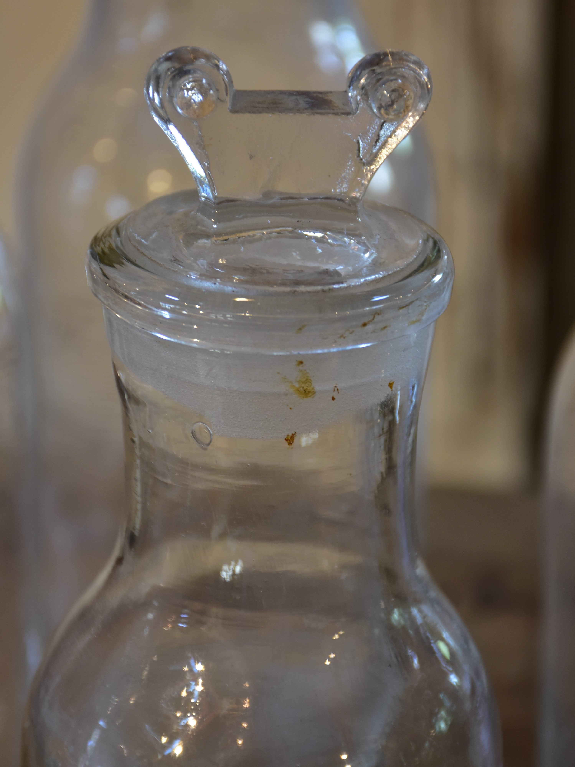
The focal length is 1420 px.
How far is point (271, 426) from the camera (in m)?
0.224
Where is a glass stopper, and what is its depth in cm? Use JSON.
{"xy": [286, 126], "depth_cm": 23.6}
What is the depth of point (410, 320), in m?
0.223
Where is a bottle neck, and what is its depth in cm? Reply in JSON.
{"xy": [274, 475], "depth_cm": 22.6}
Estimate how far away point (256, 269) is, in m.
0.221
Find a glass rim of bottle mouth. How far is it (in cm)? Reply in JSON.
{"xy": [276, 308], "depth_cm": 21.4}
